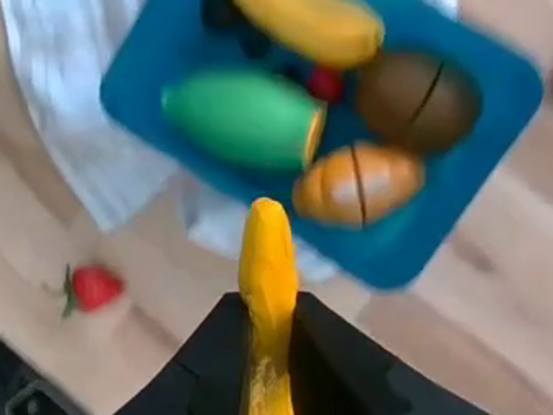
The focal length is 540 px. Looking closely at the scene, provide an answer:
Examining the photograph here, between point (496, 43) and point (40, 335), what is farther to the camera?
point (40, 335)

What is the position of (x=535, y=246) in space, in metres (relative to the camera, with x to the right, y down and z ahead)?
(0.156, 0.024, 0.340)

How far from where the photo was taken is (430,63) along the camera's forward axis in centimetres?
27.6

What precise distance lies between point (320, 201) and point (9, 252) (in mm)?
235

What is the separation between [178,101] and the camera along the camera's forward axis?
0.297m

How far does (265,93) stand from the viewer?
0.289 metres

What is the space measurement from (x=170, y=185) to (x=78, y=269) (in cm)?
9.2

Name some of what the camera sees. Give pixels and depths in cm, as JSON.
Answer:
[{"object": "orange carrot", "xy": [265, 298], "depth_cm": 9.8}]

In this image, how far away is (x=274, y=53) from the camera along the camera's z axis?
12.81 inches

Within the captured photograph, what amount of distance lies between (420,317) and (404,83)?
0.154 metres

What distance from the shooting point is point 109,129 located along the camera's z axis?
34.6 centimetres

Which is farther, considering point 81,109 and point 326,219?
point 81,109

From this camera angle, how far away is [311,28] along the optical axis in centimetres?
28.9

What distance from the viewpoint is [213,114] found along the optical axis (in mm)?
289

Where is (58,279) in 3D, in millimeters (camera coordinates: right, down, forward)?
(-158, 52, 373)

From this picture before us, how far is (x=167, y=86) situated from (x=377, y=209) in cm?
13.9

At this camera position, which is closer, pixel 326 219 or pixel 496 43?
pixel 496 43

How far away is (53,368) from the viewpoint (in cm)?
38.0
